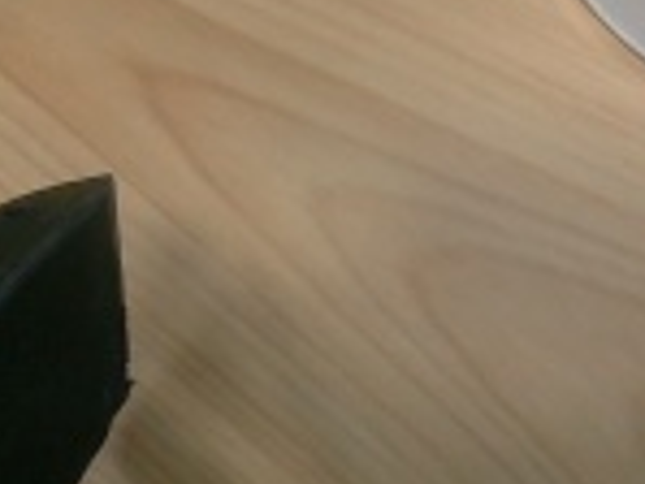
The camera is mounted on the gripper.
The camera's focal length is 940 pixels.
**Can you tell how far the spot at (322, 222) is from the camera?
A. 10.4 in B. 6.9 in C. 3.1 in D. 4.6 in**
D

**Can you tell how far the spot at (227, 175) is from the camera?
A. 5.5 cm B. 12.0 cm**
B

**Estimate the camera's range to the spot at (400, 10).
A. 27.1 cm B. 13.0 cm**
B

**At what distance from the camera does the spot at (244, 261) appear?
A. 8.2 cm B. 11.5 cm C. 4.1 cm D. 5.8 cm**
B

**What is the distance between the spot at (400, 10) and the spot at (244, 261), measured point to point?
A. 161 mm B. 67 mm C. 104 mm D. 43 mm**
D

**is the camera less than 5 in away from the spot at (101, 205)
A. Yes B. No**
A

